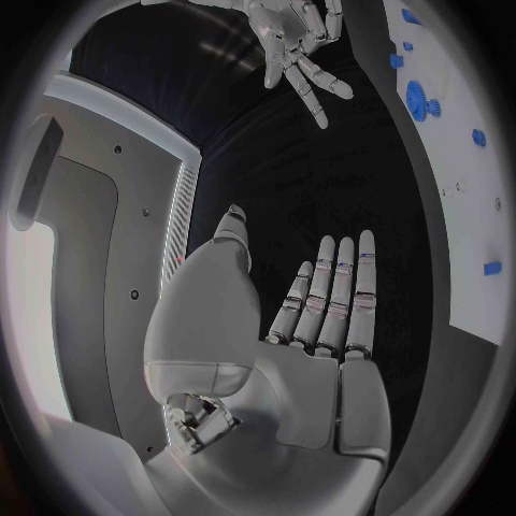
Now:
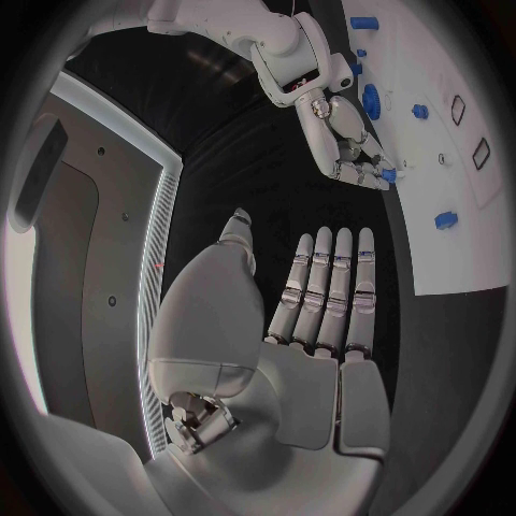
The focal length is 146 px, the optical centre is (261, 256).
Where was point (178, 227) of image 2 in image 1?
[199, 221]
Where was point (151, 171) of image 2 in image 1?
[169, 166]
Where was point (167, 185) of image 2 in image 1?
[186, 179]
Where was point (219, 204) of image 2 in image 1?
[241, 199]
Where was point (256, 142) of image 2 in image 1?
[278, 133]
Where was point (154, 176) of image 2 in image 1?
[173, 171]
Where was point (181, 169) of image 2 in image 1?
[200, 162]
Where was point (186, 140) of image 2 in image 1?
[204, 132]
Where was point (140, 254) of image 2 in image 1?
[161, 248]
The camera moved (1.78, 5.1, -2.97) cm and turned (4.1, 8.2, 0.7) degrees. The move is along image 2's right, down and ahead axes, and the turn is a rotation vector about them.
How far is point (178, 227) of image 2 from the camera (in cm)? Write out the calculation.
Match in image 1: (199, 221)
Lens distortion: too large to triangulate
Estimated depth ≈ 116.2 cm
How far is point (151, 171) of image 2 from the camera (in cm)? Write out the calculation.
Match in image 1: (169, 166)
Lens distortion: too large to triangulate
Estimated depth ≈ 114.7 cm
